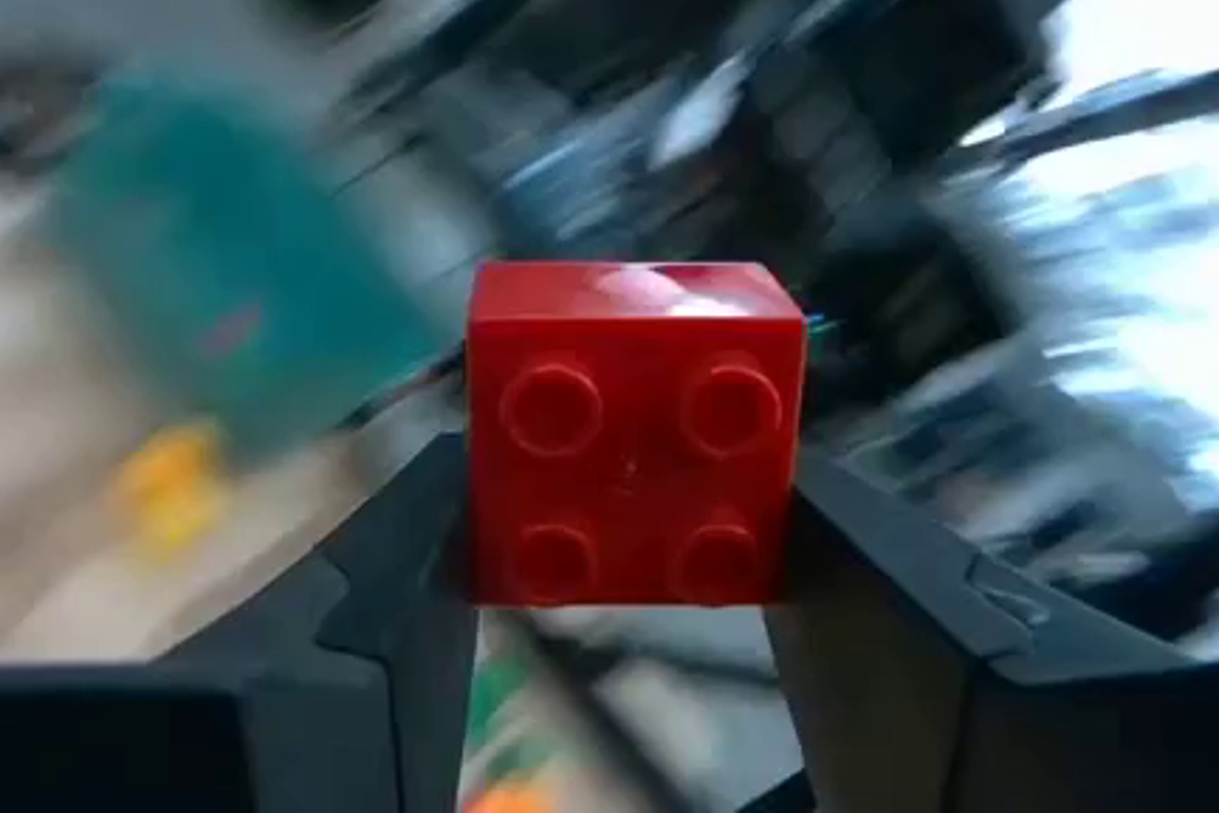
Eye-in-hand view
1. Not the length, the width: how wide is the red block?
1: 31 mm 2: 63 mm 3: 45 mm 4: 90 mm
1
